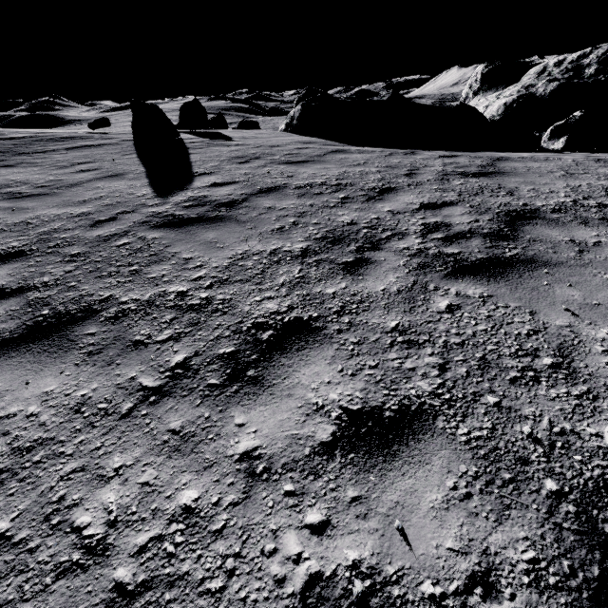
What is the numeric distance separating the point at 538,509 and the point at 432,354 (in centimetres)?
104

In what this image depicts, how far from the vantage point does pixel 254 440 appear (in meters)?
1.80

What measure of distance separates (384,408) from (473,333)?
1081mm

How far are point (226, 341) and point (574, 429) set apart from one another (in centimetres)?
236

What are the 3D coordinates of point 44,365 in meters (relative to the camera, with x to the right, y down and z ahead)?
(-2.04, 0.48, 2.39)

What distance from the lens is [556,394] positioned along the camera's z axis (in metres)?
1.95

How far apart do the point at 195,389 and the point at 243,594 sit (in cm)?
118

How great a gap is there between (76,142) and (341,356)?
14474mm

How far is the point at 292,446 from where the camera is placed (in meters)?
1.76

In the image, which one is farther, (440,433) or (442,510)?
(440,433)

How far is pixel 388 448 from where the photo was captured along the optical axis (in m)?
1.72

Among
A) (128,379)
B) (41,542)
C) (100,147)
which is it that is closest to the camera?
(41,542)

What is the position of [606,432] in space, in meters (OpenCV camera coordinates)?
(1.73, 0.74, 1.74)

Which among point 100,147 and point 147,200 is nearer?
point 147,200

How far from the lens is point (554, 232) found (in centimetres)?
385

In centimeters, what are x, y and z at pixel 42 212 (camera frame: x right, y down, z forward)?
(-457, -160, 530)

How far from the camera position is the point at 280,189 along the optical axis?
578 cm

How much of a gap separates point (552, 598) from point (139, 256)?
4.43 meters

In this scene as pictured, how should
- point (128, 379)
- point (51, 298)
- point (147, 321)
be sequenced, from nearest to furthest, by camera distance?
point (128, 379) → point (147, 321) → point (51, 298)

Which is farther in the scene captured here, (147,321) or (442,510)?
(147,321)

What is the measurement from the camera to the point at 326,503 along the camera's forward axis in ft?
4.98

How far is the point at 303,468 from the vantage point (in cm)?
166

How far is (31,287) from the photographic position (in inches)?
132
